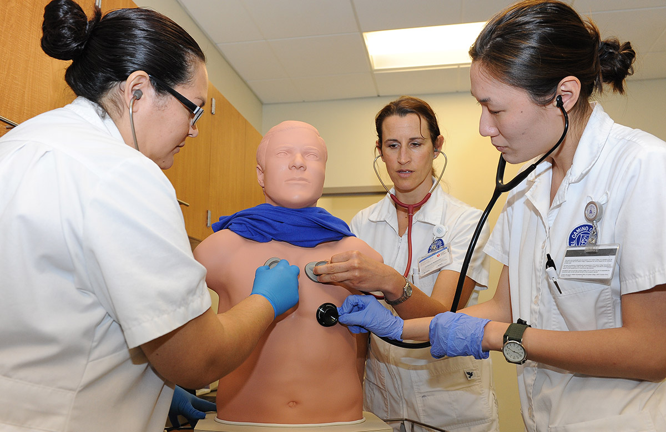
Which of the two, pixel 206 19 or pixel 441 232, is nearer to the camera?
pixel 441 232

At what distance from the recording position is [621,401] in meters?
1.06

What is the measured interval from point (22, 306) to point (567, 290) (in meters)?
1.09

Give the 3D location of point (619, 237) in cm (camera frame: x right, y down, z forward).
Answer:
(61, 5, 106)

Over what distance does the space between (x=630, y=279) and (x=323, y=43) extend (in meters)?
2.79

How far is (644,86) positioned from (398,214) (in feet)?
9.66

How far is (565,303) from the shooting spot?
1.16m

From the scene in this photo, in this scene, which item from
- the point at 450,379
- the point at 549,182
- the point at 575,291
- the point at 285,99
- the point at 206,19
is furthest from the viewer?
the point at 285,99

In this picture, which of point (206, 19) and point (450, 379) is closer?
point (450, 379)

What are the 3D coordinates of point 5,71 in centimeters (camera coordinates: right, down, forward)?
(-90, -40, 137)

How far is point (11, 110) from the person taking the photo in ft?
4.55

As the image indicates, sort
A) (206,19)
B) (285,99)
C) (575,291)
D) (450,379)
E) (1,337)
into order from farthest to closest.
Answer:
(285,99), (206,19), (450,379), (575,291), (1,337)

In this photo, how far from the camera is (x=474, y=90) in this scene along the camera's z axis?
128 cm

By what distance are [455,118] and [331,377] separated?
127 inches

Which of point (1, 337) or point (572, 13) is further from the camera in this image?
point (572, 13)

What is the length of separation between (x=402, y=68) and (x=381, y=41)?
13.5 inches

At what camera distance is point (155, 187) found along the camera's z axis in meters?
0.81

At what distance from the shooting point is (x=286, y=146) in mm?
1461

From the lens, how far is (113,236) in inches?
29.5

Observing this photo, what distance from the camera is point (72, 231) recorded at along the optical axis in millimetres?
764

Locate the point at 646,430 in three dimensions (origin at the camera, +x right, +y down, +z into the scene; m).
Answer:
(0.64, 0.44, 1.01)

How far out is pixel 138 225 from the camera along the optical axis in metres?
0.76

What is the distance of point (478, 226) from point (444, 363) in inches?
29.9
